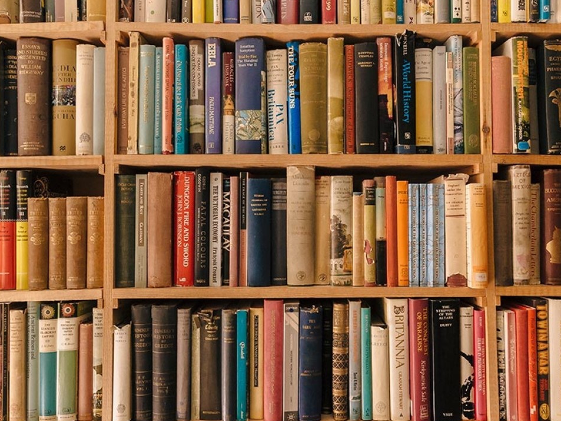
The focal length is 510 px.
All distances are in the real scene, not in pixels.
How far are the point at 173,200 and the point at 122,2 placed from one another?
487mm

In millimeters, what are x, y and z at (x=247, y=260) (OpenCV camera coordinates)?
(-76, 118, 1204)

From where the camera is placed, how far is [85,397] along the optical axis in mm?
1233

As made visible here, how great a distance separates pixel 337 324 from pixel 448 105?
0.58 meters

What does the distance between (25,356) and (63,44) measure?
29.3 inches

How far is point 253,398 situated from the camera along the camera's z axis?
1219 mm

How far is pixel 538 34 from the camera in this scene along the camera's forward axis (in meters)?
1.18

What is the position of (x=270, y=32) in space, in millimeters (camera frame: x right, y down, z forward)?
(-24, -421, 1207)

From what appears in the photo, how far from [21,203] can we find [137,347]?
0.44 metres

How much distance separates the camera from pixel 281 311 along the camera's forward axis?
120 centimetres

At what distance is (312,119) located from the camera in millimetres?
1205

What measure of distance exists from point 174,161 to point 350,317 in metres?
0.55

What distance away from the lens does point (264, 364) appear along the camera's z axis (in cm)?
121

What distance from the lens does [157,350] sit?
1210 millimetres

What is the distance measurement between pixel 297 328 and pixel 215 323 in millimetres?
194

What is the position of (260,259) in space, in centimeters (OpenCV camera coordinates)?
(-5, 11, 120)

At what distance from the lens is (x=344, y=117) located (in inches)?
47.7

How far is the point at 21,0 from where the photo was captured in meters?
1.24
